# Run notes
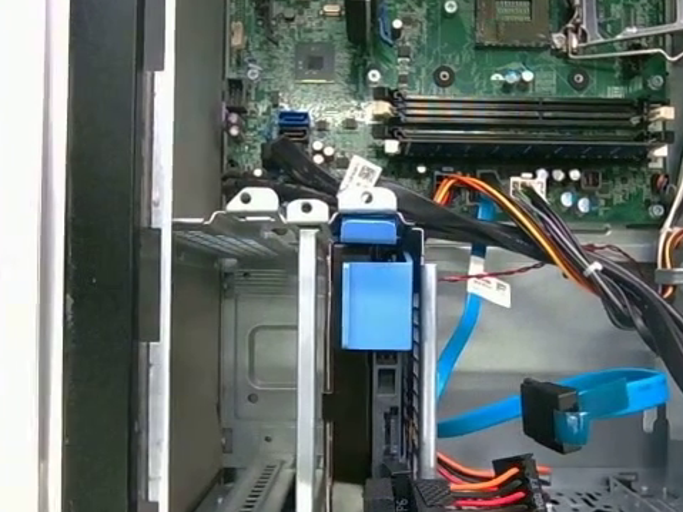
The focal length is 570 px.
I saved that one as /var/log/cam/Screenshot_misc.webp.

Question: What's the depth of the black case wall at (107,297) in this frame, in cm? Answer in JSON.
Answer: {"result_cm": 15.4}

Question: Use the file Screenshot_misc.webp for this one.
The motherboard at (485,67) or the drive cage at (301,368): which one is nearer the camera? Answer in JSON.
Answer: {"result": "drive cage"}

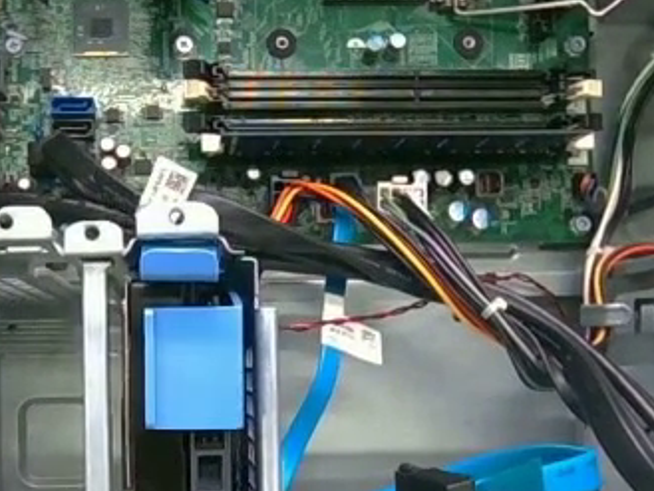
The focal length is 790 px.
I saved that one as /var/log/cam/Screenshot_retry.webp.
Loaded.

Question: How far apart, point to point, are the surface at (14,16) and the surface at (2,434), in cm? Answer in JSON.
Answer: {"result_cm": 16.5}

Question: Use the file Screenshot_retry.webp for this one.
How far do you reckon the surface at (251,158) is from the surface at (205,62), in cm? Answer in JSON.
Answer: {"result_cm": 3.9}

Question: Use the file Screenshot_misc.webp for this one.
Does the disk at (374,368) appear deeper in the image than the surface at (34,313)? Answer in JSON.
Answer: {"result": false}

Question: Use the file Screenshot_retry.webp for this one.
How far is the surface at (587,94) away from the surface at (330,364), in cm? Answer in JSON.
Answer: {"result_cm": 15.0}

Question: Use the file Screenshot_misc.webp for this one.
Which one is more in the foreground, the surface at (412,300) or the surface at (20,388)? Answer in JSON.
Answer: {"result": "surface at (412,300)"}

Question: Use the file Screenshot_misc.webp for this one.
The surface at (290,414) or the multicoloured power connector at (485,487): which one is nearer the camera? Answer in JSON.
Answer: {"result": "multicoloured power connector at (485,487)"}

